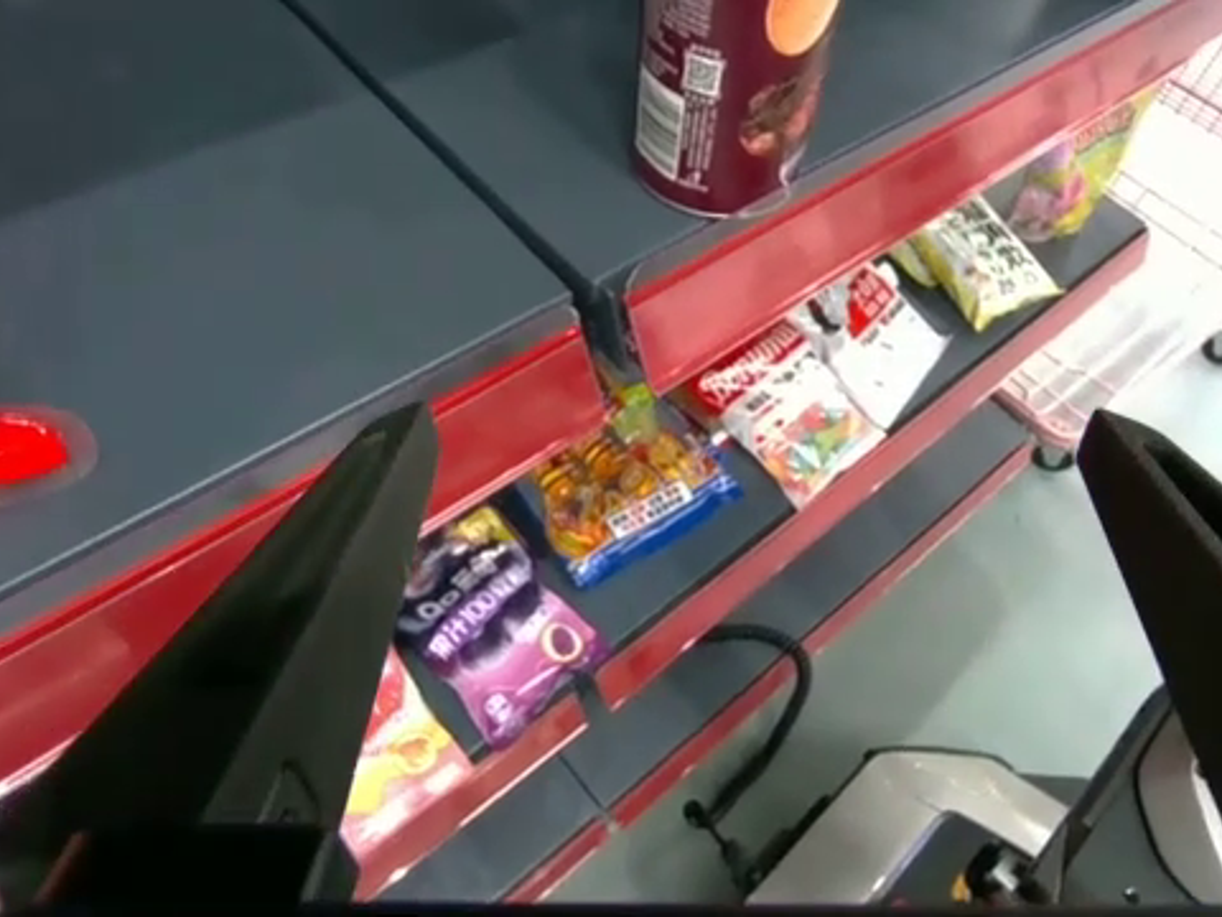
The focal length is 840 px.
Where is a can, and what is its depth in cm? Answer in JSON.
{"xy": [734, 52], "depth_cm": 26.5}
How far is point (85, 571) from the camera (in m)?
0.216
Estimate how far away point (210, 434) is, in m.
0.243
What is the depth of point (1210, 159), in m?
1.116
